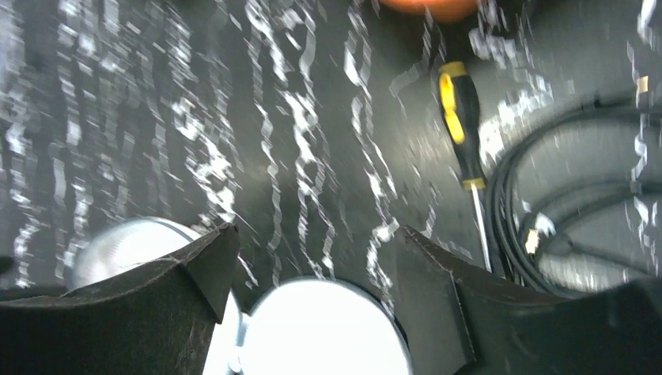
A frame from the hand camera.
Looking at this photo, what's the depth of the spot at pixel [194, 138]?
355 millimetres
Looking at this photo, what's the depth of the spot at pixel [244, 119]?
331 millimetres
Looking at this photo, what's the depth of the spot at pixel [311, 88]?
304 millimetres
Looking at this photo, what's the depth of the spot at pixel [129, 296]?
71 millimetres
